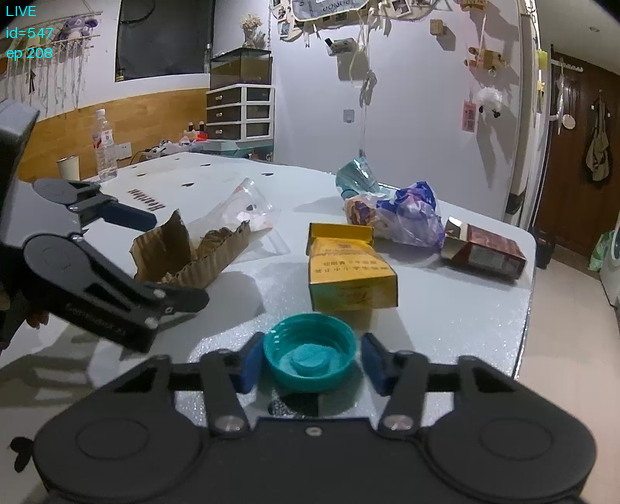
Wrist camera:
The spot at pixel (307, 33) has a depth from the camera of 1004 mm.
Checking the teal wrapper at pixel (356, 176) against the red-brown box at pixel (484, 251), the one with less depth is the red-brown box.
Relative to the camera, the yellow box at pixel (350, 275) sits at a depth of 180 mm.
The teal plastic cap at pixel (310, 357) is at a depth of 142 mm.
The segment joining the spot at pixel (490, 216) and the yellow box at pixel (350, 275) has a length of 905 mm.
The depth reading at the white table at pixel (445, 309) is 208 mm.
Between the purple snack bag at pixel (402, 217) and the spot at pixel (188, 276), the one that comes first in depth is the spot at pixel (188, 276).
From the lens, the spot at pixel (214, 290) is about 227 mm away.
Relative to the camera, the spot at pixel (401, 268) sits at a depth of 262 mm.
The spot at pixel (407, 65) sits 817 mm from the camera.
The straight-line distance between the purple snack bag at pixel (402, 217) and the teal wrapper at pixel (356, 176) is 139 mm.
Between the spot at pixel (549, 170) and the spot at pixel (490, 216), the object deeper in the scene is the spot at pixel (549, 170).
